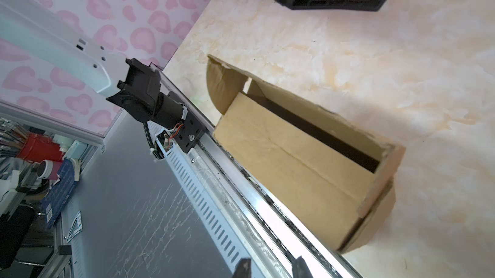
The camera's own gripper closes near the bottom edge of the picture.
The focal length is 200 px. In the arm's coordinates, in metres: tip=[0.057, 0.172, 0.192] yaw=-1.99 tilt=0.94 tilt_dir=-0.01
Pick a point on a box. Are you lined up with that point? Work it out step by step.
Box: pixel (323, 164)
Going straight down, the gripper lands at: (344, 251)
Error right in the image: about 0.019 m (measured in the arm's xy plane; from this camera angle, the point appears left of the landing spot)
Error up in the image: about 0.056 m
Image right, in the arm's axes = (cos(yaw), sin(yaw)) = (cos(-1.99), sin(-1.99)) = (-0.407, -0.913)
Image up, in the arm's axes = (-sin(yaw), cos(yaw)) = (0.913, -0.407)
Move = error right * image right + error up * image up = 0.019 * (-0.407, -0.913) + 0.056 * (0.913, -0.407) = (0.043, -0.040) m
Goal = tip + move = (0.057, 0.172) + (0.043, -0.040) = (0.100, 0.132) m
Distance to move = sqrt(0.043^2 + (-0.040)^2) = 0.059 m
Lined up (within 0.02 m)? 0.059 >= 0.02, so no
